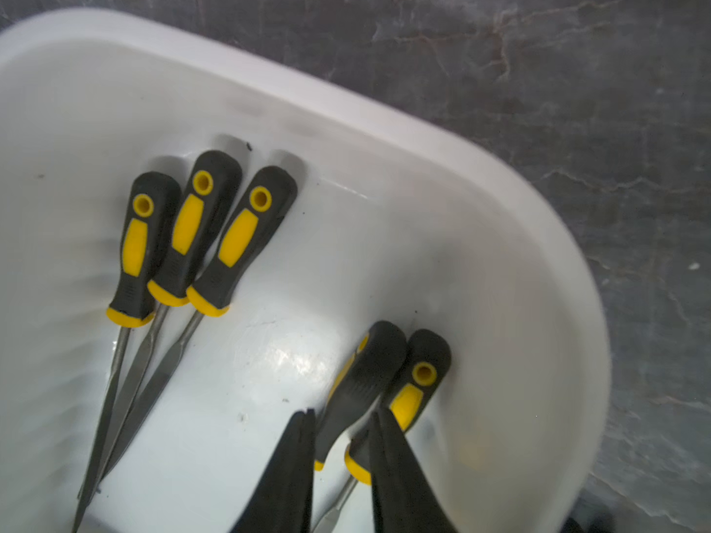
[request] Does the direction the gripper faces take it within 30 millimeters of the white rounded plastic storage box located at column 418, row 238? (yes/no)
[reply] No
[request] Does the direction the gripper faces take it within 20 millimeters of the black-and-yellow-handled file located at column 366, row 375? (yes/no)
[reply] Yes
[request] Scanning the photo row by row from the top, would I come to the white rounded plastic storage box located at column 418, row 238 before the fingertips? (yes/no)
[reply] Yes
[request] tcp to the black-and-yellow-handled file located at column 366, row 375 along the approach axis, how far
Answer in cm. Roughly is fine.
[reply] 2 centimeters
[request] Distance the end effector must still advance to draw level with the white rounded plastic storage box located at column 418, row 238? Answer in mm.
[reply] 48 millimeters
